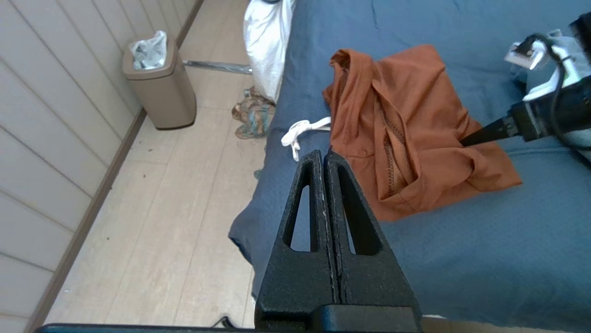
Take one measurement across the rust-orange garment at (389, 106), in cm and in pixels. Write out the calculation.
Real size ≈ 27.2 cm
Edges: (352, 50), (452, 202)
Size in pixels = √((452 − 352)² + (202 − 50)²) = 182 px
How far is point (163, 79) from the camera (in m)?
1.06
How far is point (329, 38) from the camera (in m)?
0.63
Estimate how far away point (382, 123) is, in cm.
41.1
